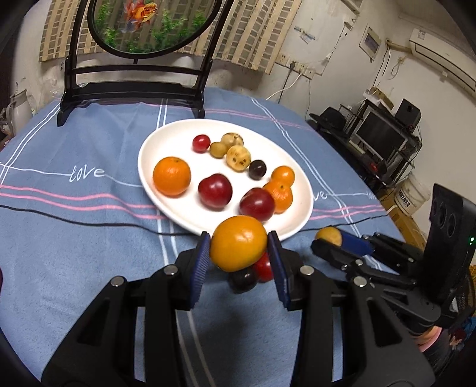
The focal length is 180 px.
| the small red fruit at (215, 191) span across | 38 mm |
